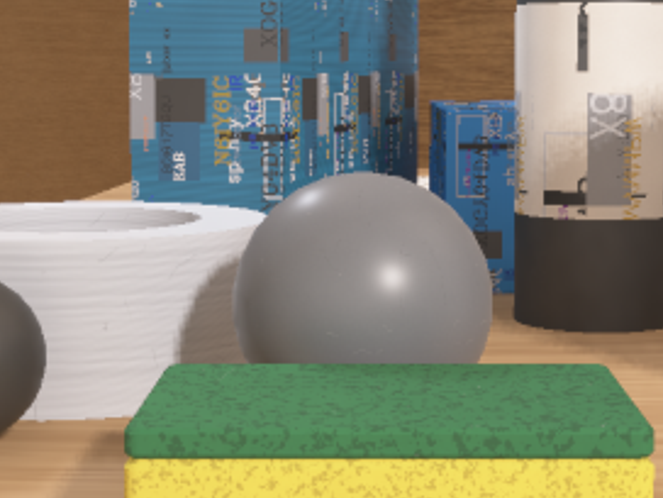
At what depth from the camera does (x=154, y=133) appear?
1.944 feet

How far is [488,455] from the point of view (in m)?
0.307

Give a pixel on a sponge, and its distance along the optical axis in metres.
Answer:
(388, 460), 0.309 metres

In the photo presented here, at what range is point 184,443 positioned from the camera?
308 millimetres

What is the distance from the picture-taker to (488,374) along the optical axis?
1.176ft

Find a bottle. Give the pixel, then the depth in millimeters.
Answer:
(598, 40), 546 millimeters

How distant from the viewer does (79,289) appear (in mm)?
425

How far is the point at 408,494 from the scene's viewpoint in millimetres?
308

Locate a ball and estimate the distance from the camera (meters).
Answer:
(361,279), 0.377 meters

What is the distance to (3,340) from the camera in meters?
0.386

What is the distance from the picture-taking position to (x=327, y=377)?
0.357 m
